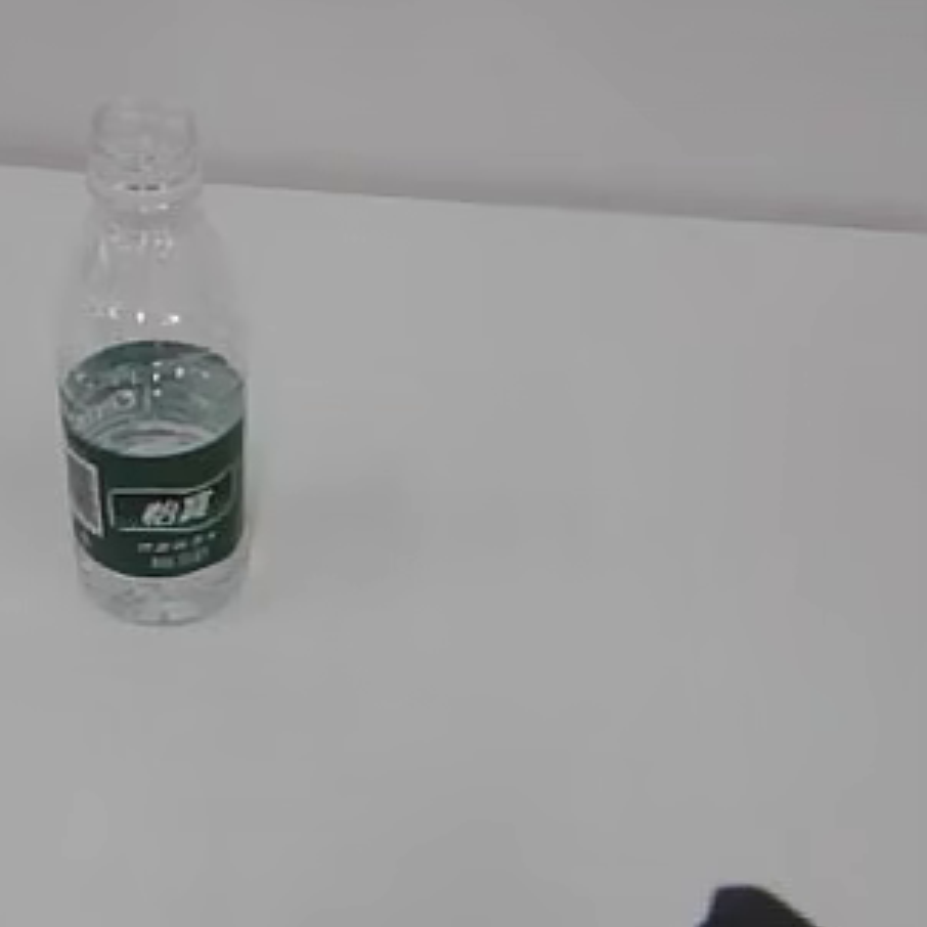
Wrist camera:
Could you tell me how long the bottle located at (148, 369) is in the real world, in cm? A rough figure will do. I'd guess 17 centimetres.
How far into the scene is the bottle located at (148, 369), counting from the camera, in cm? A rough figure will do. Around 46 centimetres.
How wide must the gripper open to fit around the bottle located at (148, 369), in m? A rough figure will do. That'd be about 0.06 metres.
